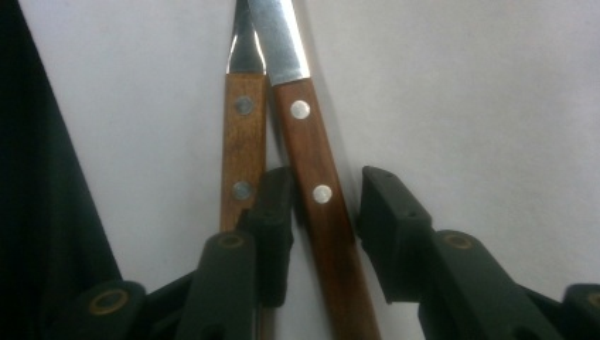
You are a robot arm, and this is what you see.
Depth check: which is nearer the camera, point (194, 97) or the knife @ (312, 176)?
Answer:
That would be the knife @ (312, 176).
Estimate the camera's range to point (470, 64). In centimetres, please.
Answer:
Maybe 11.1 centimetres.
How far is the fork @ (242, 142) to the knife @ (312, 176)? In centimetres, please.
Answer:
~2.8 centimetres
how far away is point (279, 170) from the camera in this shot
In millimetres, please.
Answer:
The camera is 91 millimetres from point (279, 170).
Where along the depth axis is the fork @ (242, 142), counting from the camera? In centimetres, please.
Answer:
Approximately 10.1 centimetres.
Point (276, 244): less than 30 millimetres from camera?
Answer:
No
